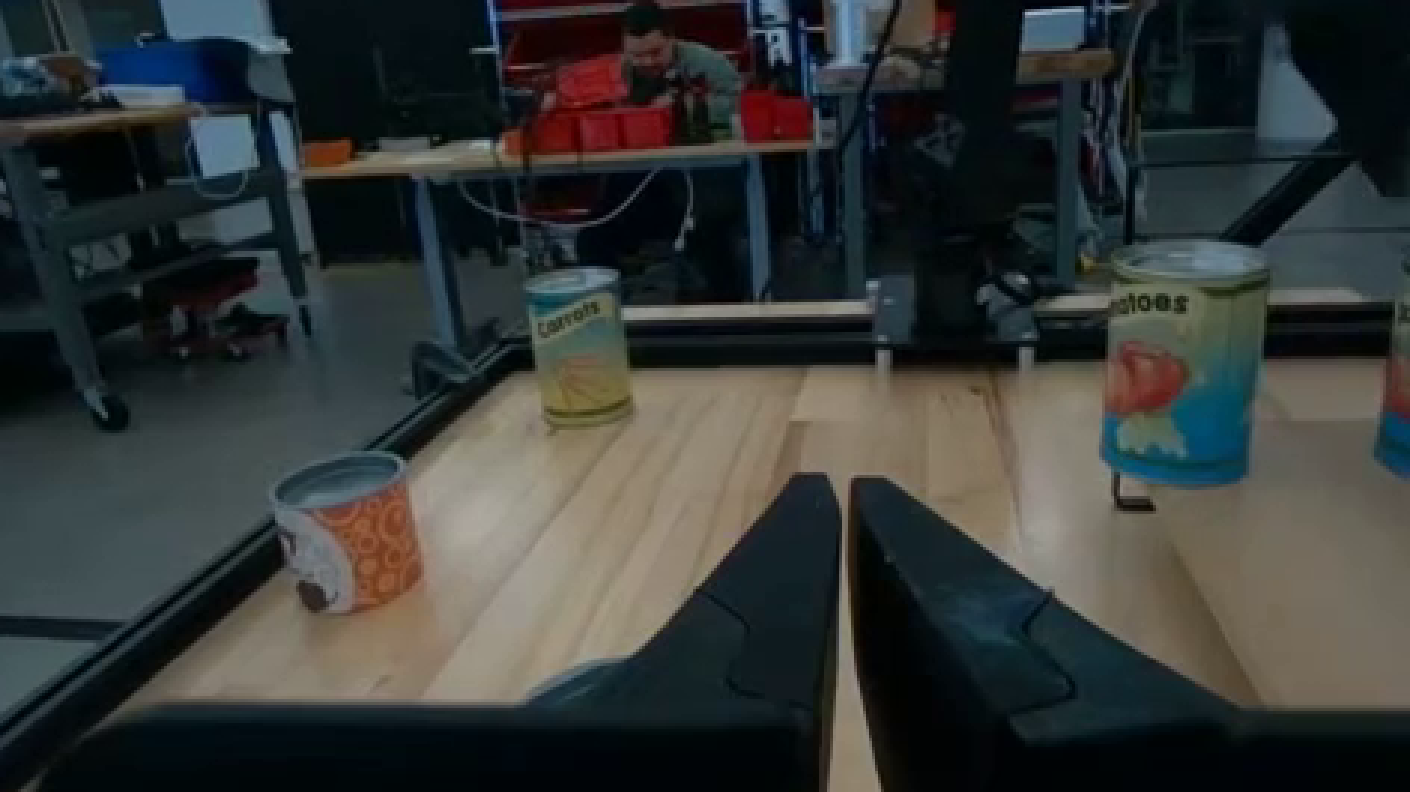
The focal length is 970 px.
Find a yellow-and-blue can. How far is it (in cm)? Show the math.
Position in the image: (575, 318)
Opposite edges: (568, 269), (590, 423)
Apparent size = √((590 − 568)² + (423 − 269)²) = 156 px
Actual size ≈ 11.0 cm
Distance from the camera = focal length × actual size / apparent size = 970 × 11.0 / 156 = 68.4 cm
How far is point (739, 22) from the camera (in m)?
3.69
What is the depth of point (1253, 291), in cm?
42.1
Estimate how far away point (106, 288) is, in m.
3.67
